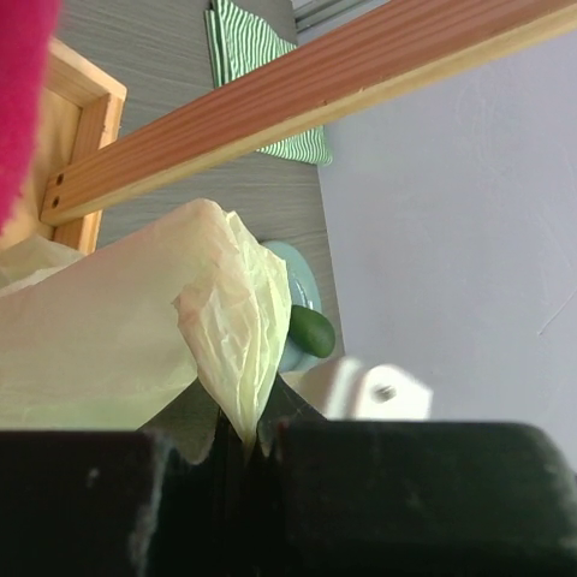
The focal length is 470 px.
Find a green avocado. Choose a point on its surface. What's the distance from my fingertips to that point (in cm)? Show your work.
Where the fingertips would meet: pixel (240, 349), depth ≈ 14.9 cm
Green avocado: pixel (313, 332), depth ≈ 67.5 cm
Ahead = object depth - fingertip depth = 67.5 - 14.9 = 52.6 cm
Right of the fingertips ≈ 9.2 cm
Down from the fingertips ≈ 4.1 cm
Straight-line distance = sqrt(ahead^2 + right^2 + down^2) = sqrt(52.6^2 + 9.2^2 + 4.1^2) = 53.6 cm
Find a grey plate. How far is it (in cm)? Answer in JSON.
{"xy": [299, 278], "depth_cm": 72.5}
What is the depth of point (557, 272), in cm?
67.8
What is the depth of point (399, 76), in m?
0.22
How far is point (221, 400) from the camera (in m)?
0.10
